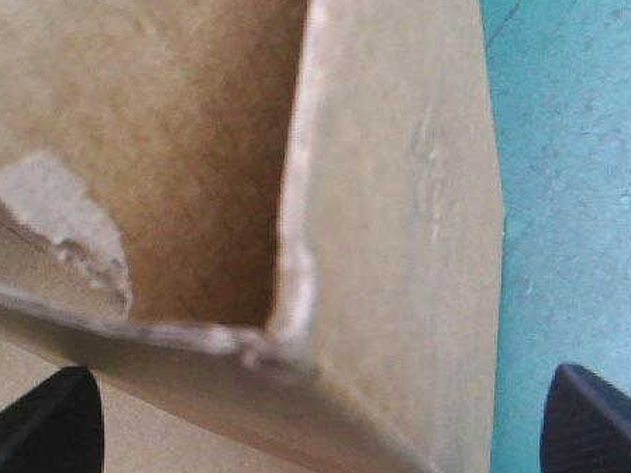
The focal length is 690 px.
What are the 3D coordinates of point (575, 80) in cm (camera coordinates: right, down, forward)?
(9.5, -5.7, 25.7)

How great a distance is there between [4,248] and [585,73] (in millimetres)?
255

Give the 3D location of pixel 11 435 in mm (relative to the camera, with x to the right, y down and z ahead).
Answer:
(-40, 27, 93)

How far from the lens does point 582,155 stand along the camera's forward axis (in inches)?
9.68

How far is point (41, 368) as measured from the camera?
0.943 ft

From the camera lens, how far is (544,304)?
23.2cm

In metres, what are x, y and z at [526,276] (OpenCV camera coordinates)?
(0.072, 0.014, 0.238)

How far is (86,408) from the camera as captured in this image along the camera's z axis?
0.114 m

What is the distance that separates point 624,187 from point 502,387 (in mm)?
80

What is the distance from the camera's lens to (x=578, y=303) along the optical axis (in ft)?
0.752

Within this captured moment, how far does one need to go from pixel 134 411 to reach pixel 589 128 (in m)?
0.197

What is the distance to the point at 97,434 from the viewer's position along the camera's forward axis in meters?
0.119

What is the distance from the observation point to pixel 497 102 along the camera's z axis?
0.264m

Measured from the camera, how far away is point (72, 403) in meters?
0.108

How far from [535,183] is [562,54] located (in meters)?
0.053

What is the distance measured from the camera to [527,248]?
0.241 m

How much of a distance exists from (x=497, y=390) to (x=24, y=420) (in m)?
0.166

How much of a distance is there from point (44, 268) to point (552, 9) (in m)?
0.236
